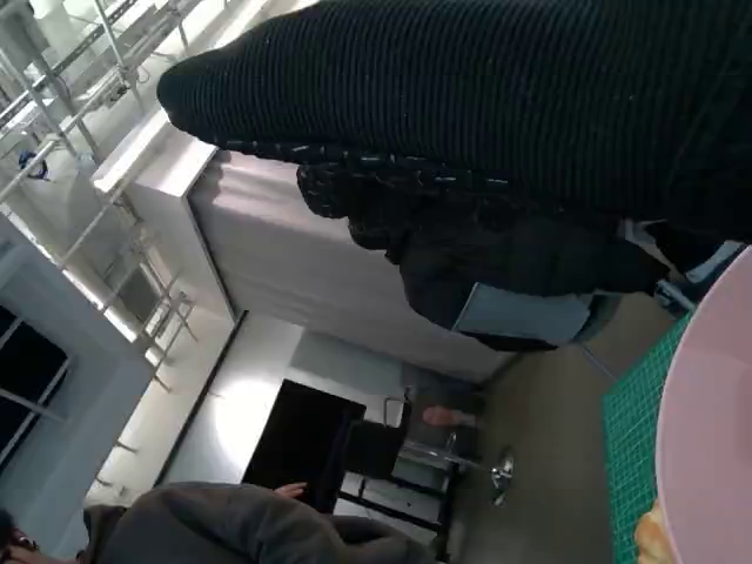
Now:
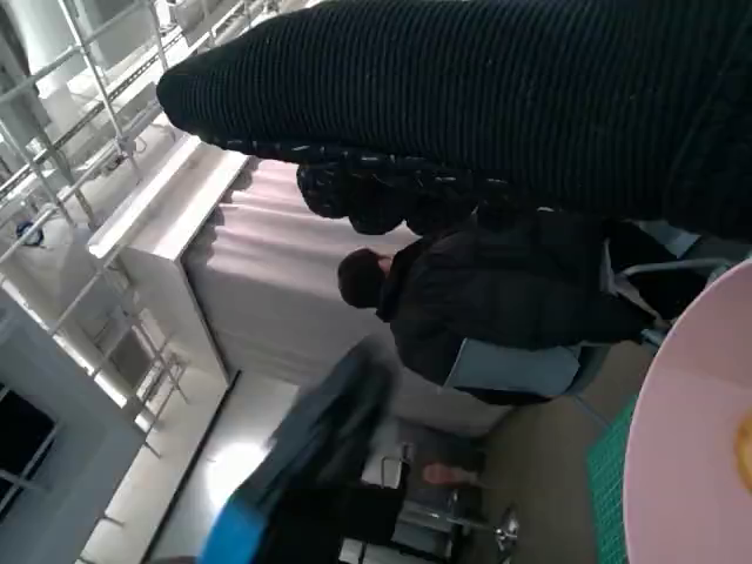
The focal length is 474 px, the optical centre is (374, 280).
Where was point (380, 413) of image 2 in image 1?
moved
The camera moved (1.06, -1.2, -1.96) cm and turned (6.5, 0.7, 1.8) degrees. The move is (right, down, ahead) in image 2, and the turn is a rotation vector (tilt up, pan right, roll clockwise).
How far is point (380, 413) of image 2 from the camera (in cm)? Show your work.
Match in image 1: it moved, so can't triangulate
Estimated depth ~ 24.3 cm
